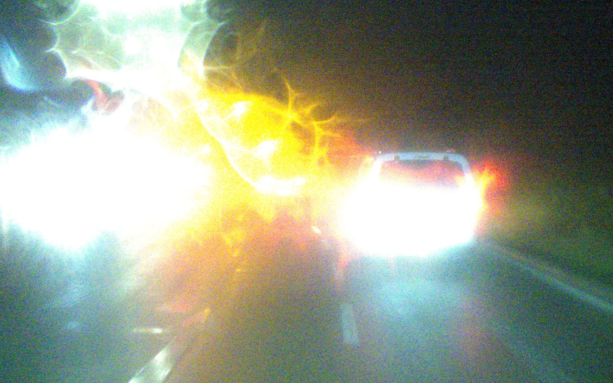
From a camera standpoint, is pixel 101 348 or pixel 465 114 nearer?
pixel 101 348

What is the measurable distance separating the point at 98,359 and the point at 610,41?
87.6 ft

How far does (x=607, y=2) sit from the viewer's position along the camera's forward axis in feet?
108

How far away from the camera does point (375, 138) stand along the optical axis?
53.6ft

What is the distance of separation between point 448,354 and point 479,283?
3.55ft

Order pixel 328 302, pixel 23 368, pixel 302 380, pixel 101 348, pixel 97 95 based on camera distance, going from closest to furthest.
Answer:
pixel 302 380 → pixel 23 368 → pixel 101 348 → pixel 328 302 → pixel 97 95

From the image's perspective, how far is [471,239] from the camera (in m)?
16.2

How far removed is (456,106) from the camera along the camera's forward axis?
1626 centimetres

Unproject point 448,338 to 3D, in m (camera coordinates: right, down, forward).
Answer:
(1.97, 2.03, 16.15)

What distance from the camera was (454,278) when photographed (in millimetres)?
16217

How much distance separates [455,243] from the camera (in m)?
16.3

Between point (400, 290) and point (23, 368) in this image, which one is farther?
point (400, 290)

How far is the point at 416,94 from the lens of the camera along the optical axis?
16.3 metres

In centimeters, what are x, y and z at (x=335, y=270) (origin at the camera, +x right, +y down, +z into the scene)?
(41, 112, 1657)

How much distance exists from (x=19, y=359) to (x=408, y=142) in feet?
26.4

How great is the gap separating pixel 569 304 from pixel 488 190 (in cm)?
190

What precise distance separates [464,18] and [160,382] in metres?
8.99

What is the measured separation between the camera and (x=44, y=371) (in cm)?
883

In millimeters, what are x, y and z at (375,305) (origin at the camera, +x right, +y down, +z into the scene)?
(962, 1583, 16254)

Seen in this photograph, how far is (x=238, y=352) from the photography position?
1002 centimetres

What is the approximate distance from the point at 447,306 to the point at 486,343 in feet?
2.39

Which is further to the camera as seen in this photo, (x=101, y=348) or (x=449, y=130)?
(x=449, y=130)

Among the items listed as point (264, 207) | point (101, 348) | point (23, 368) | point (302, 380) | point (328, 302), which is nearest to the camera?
point (302, 380)
